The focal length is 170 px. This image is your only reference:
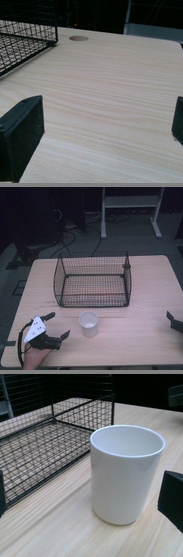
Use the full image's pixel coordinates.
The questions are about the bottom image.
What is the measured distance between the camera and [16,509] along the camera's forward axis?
0.714 ft

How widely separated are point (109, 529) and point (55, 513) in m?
0.070

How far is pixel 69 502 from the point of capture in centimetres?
23.3

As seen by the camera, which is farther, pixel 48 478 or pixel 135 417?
pixel 135 417

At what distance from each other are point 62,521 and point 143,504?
0.100 meters

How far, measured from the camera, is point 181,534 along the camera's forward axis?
0.202 m

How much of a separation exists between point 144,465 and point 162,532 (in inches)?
3.88

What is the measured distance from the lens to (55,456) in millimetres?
326

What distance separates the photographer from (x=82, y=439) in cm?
39.3

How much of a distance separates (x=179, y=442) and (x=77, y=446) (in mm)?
221

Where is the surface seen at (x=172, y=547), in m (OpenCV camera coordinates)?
(0.084, 0.087, 0.188)

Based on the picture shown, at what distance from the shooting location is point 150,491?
25.9 centimetres

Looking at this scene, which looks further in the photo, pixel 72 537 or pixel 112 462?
pixel 72 537

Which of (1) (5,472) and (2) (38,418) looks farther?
(2) (38,418)

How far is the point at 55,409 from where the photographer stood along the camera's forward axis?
601 mm

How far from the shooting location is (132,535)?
19.6cm

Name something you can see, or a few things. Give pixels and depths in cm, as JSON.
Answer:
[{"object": "cup", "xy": [126, 473], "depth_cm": 15.6}]

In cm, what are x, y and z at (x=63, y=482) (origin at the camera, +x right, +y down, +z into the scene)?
(-4.6, 2.8, 26.8)
